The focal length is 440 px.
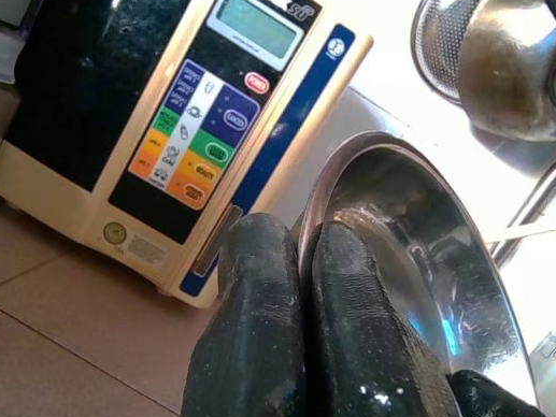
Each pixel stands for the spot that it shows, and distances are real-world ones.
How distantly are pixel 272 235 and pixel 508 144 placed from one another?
20.23 inches

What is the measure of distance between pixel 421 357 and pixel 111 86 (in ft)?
1.081

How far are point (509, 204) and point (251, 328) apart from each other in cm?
54.7

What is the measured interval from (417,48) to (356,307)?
0.488 m

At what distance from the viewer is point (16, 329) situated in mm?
260

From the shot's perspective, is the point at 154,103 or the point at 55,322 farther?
the point at 154,103

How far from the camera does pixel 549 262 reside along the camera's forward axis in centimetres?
54.6

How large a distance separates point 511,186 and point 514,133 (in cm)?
10.7

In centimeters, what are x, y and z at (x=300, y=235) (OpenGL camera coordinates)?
(0.5, -0.6, -9.6)

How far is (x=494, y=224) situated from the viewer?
0.529 m

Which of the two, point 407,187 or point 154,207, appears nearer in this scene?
point 407,187

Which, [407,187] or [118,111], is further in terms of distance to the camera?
[118,111]

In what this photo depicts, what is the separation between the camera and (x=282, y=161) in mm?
349

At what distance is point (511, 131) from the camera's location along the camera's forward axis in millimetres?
442

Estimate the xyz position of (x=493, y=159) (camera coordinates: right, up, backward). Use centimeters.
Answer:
(25.7, 5.8, -52.3)

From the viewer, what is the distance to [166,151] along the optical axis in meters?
0.340

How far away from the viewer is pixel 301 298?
0.265 feet

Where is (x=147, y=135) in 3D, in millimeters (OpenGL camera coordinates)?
(-102, 57, -337)

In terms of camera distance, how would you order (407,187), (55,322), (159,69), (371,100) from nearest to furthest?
(407,187), (55,322), (159,69), (371,100)

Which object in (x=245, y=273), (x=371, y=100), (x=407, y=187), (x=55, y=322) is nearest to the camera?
(x=245, y=273)

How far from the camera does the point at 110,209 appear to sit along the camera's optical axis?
0.346 meters

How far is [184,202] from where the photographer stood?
13.72 inches

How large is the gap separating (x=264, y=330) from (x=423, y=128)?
50.0 cm
